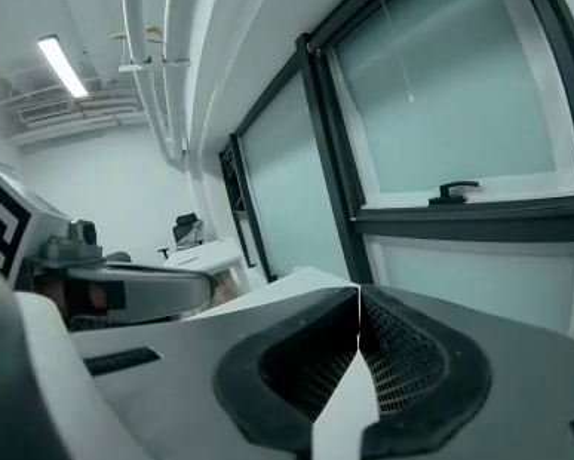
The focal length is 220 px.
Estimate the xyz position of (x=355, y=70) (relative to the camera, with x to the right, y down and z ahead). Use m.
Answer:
(0.230, -0.611, 0.692)

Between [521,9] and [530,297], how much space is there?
787 millimetres

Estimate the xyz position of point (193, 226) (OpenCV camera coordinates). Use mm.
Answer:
(-1521, -28, 3774)

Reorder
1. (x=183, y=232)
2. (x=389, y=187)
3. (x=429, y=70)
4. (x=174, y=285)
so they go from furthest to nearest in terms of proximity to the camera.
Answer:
(x=183, y=232)
(x=389, y=187)
(x=429, y=70)
(x=174, y=285)

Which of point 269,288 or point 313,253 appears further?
point 313,253

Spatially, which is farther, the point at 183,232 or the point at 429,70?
the point at 183,232

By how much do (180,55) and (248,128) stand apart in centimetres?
95.9

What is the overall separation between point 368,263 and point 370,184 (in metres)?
0.369

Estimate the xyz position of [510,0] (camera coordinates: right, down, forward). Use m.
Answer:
(0.465, -0.509, 0.159)

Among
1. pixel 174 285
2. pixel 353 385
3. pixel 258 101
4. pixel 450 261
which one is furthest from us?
pixel 258 101

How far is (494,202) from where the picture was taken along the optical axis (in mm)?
399

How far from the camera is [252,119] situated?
1757 millimetres

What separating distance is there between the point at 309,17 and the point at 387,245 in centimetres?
102.2

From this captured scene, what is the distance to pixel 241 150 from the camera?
7.573ft

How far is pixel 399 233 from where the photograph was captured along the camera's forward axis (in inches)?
28.37

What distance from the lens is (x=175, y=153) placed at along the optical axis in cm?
327.7

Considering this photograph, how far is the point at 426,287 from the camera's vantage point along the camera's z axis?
77.0cm

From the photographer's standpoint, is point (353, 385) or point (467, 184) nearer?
point (353, 385)

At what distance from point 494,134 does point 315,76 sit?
2.445 feet

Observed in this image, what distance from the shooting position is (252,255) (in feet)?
10.905

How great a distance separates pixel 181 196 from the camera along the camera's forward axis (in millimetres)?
3867

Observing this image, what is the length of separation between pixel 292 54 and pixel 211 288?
47.17 inches

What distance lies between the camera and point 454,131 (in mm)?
455
